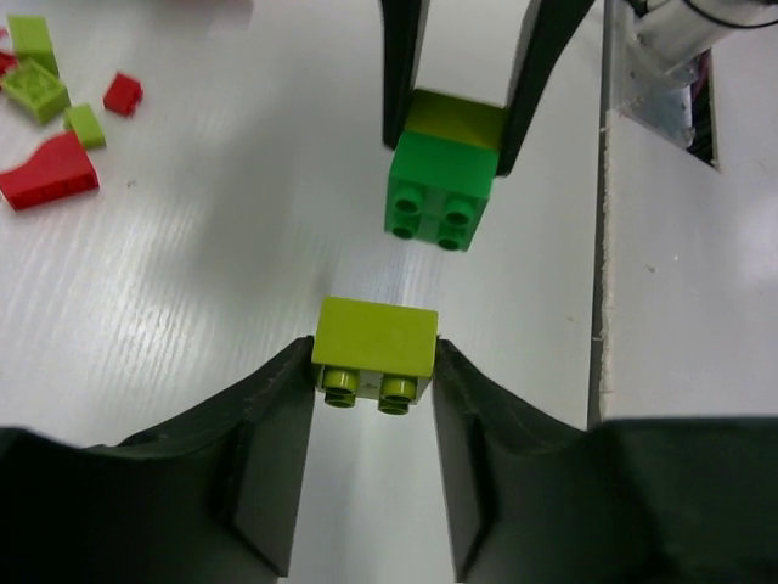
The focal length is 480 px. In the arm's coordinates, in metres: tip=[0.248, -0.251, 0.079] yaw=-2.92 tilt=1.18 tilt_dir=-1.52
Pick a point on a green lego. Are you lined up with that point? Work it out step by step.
Green lego: at (373, 349)
Where the gripper would land, going straight down: (371, 351)
Offset right in the picture ≈ -0.008 m
Offset up in the picture ≈ -0.003 m
Picture right, in the arm's axes = (cos(yaw), sin(yaw)) = (cos(-2.92), sin(-2.92)) = (-0.976, -0.220)
Picture up, in the arm's axes = (-sin(yaw), cos(yaw)) = (0.220, -0.976)
Move = offset right × picture right + offset up × picture up = -0.008 × (-0.976, -0.220) + (-0.003) × (0.220, -0.976) = (0.007, 0.005) m
Goal = tip + move = (0.248, -0.251) + (0.007, 0.005) = (0.255, -0.246) m
Length of the move = √(0.007² + 0.005²) = 0.009 m
Lined up (within 0.02 m)? 0.009 < 0.02, so yes
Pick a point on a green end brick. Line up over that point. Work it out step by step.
Green end brick: at (79, 118)
Where the gripper would land, going straight down: (371, 351)
Offset right in the picture ≈ -0.106 m
Offset up in the picture ≈ 0.103 m
Picture right, in the arm's axes = (cos(yaw), sin(yaw)) = (cos(-2.92), sin(-2.92)) = (-0.976, -0.220)
Picture up, in the arm's axes = (-sin(yaw), cos(yaw)) = (0.220, -0.976)
Move = offset right × picture right + offset up × picture up = -0.106 × (-0.976, -0.220) + 0.103 × (0.220, -0.976) = (0.126, -0.077) m
Goal = tip + move = (0.248, -0.251) + (0.126, -0.077) = (0.374, -0.328) m
Length of the move = √(0.126² + (-0.077)²) = 0.148 m
Lined up to begin with (within 0.02 m)? 0.148 ≥ 0.02, so no
